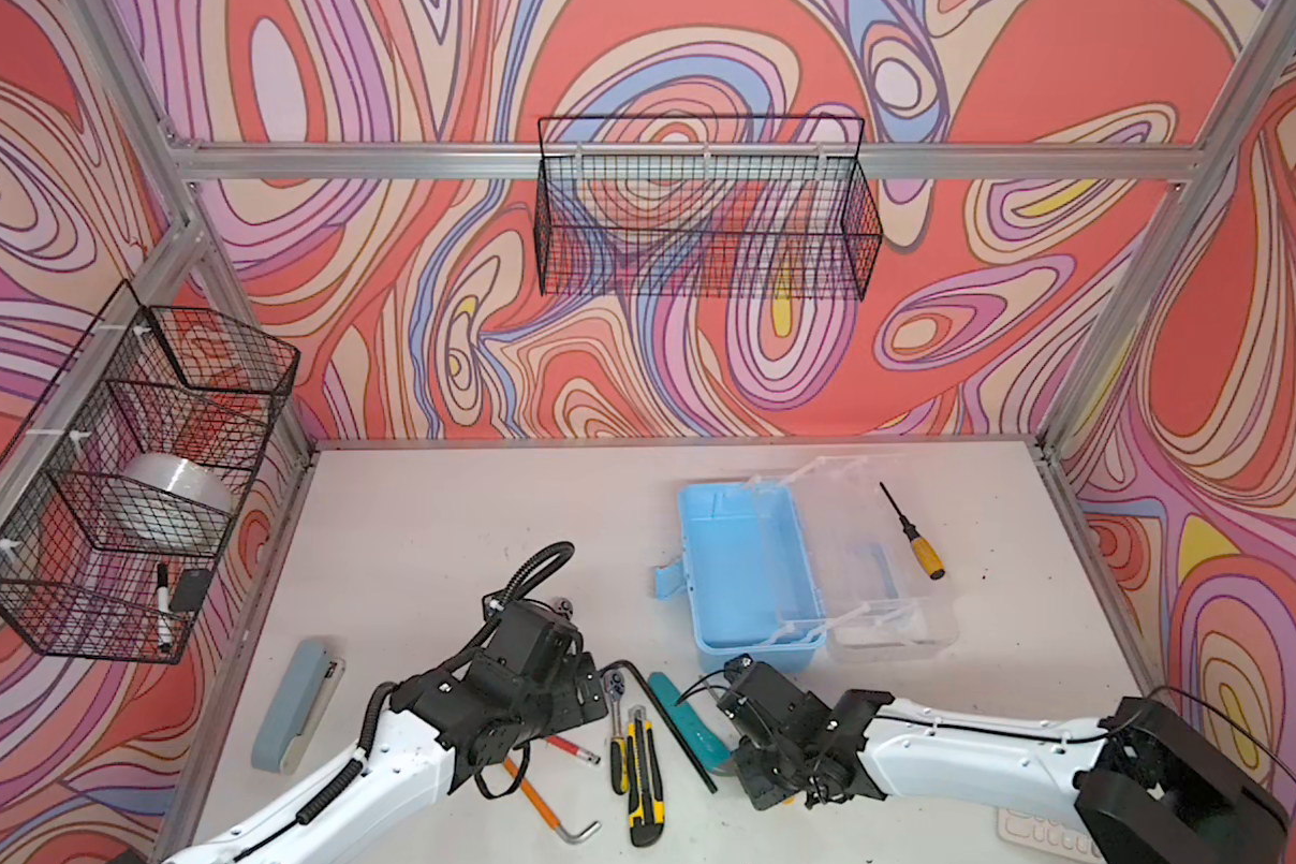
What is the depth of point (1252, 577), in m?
0.87
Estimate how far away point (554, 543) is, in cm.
67.5
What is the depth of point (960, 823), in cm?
86.2
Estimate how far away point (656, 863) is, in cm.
83.9
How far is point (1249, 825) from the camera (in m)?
0.47
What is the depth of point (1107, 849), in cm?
46.3
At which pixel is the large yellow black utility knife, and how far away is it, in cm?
(646, 815), 85.4 cm
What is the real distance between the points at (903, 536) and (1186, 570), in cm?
35.8
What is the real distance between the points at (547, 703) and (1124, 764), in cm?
45.9
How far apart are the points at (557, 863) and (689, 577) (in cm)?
36.2
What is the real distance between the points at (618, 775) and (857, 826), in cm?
26.9
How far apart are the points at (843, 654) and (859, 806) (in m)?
0.19
